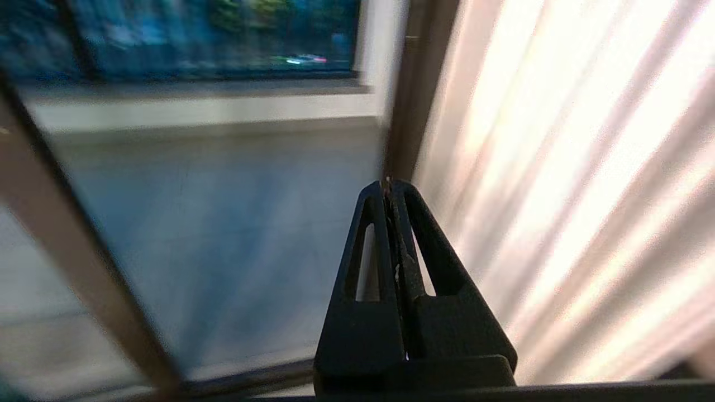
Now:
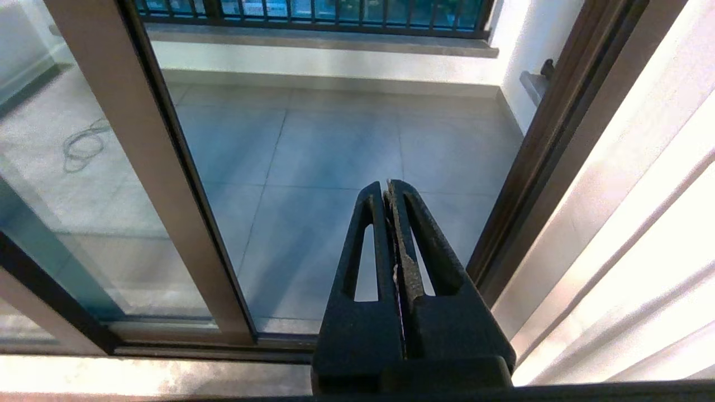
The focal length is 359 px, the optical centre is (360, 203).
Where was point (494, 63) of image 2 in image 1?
[369, 97]
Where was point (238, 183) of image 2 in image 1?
[144, 244]
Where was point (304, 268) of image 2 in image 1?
[225, 313]
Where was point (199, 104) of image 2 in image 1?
[86, 166]
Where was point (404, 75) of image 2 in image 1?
[292, 115]
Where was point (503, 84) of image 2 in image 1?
[379, 113]
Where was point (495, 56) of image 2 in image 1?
[369, 91]
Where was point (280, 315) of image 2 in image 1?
[209, 362]
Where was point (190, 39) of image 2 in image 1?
[65, 101]
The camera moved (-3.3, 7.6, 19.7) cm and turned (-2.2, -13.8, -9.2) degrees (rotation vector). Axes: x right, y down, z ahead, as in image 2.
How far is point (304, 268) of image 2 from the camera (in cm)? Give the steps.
Same point in image 1: (225, 313)
Lens distortion: small
Without the rotation = (225, 313) rotated by (2.2, 13.8, 9.2) degrees = (304, 277)
Shift in y = 277 - 268 = 9 px, too small to triangulate
Depth by eye ≈ 124.0 cm
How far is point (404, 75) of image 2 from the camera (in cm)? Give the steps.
Same point in image 1: (292, 115)
Lens distortion: small
Without the rotation = (292, 115) rotated by (2.2, 13.8, 9.2) degrees = (395, 99)
Shift in y = 99 - 75 = 24 px
Pixels from centre = 99 - 203 = -104 px
Depth = (focal length * move down - pixels from centre * move ahead) / shift = (359 * 7.6 - (-104) * 19.7) / 24 = (2728.4 - (-2048.8)) / 24 = 4777.2 / 24 = 199.0 cm
